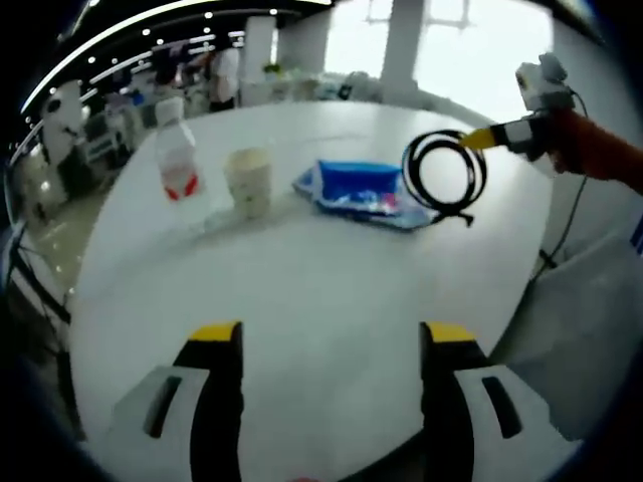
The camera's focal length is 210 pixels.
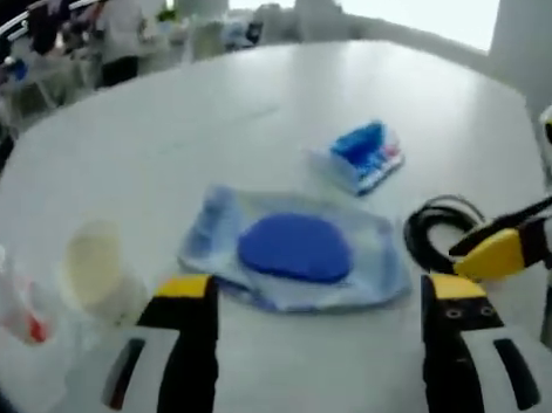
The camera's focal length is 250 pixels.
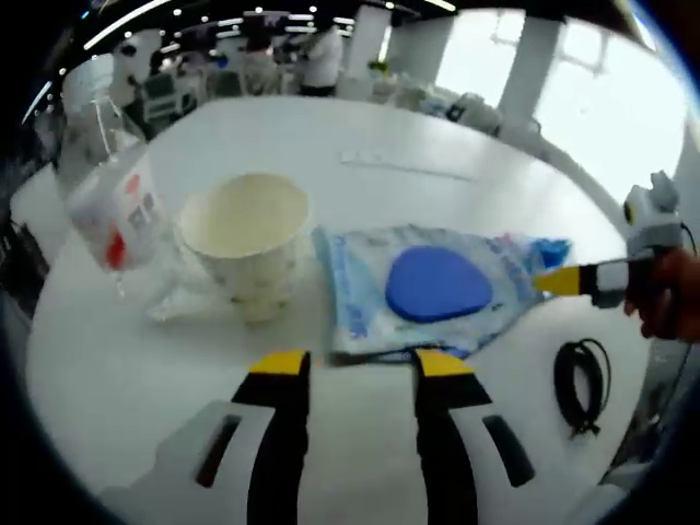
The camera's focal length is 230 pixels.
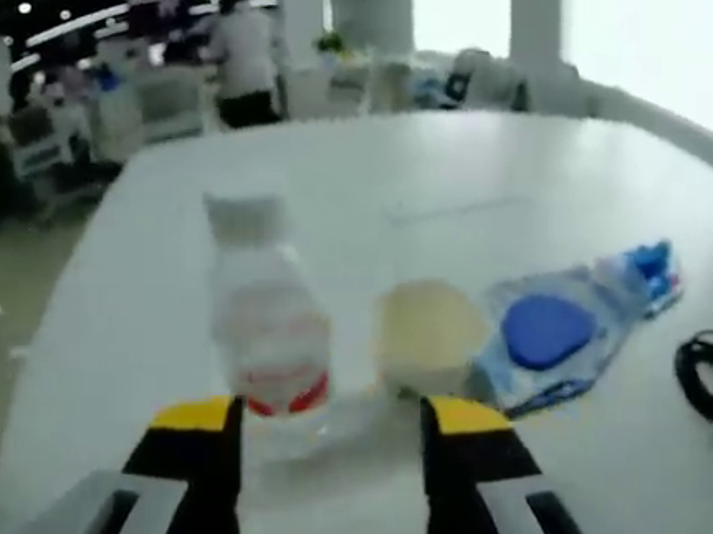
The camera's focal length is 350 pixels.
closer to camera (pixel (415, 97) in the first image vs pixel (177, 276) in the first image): pixel (177, 276) in the first image
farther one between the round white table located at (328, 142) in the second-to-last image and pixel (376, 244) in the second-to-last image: the round white table located at (328, 142) in the second-to-last image
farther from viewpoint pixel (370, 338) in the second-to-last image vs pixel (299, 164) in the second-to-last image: pixel (299, 164) in the second-to-last image
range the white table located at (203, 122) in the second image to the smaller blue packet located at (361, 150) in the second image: 11.6 inches
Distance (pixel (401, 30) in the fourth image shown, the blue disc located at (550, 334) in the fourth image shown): 195.5 inches
